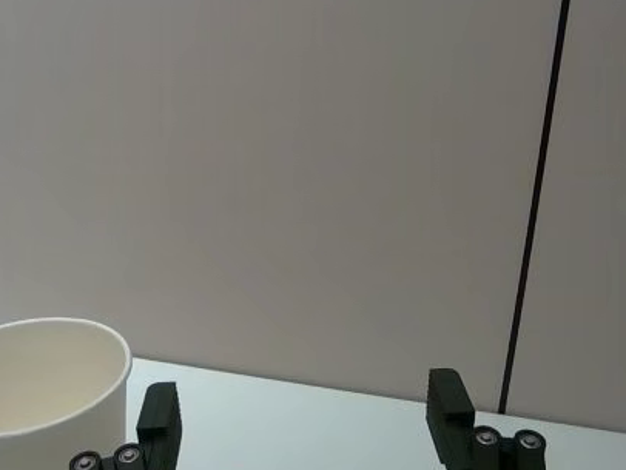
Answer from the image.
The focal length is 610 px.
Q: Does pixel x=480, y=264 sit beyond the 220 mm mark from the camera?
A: yes
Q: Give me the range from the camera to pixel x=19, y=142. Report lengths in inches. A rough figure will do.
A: 17
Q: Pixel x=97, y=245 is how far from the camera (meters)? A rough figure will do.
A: 0.45
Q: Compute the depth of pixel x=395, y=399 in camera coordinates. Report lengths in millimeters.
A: 434
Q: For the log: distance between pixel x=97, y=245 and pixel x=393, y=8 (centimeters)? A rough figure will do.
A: 27
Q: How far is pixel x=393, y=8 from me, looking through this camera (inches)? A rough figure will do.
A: 13
